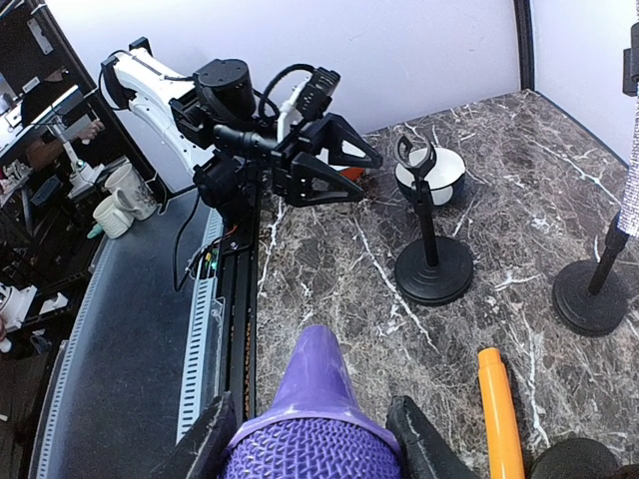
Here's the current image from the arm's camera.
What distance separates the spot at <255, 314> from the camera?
The camera is 516 mm from the spot at <255, 314>.
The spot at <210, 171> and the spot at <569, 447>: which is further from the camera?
The spot at <210, 171>, I'd say.
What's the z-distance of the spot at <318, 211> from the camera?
Approximately 630 mm.
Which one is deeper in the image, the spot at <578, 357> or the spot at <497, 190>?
The spot at <497, 190> is deeper.
